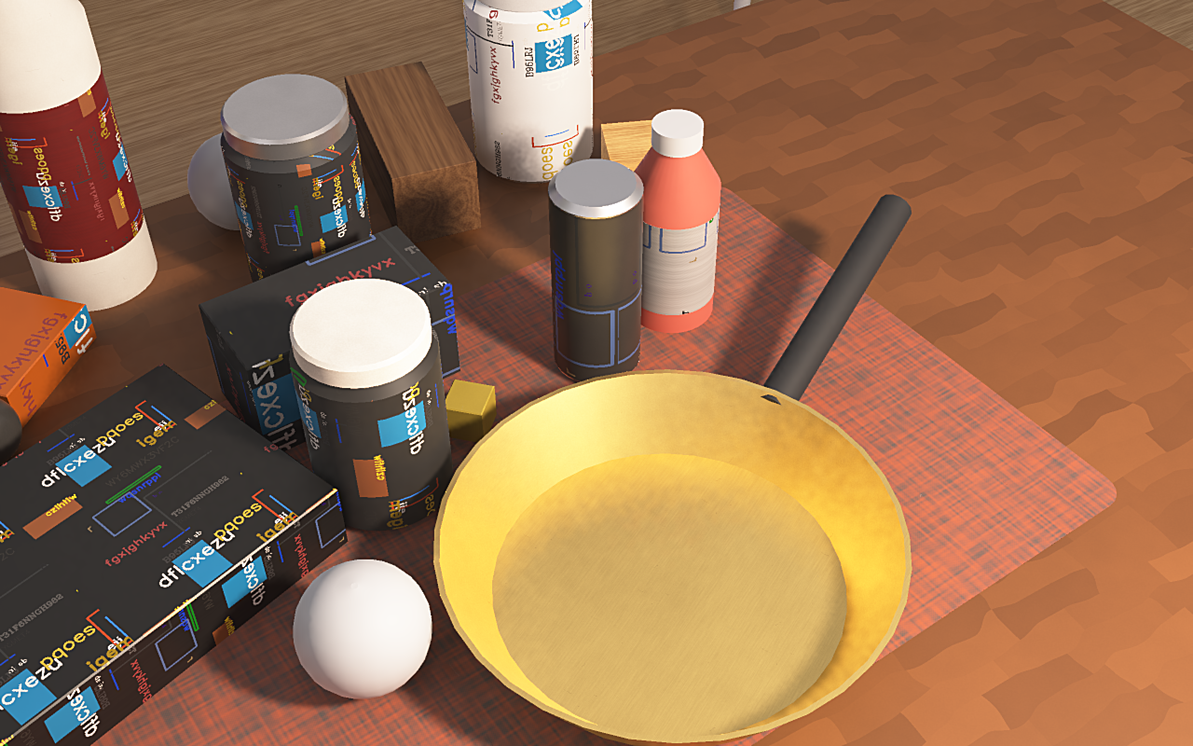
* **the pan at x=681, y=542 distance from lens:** 29.6 in
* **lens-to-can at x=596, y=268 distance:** 30.6 in
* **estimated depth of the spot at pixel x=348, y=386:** 27.0 in
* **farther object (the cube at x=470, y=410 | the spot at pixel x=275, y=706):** the cube at x=470, y=410
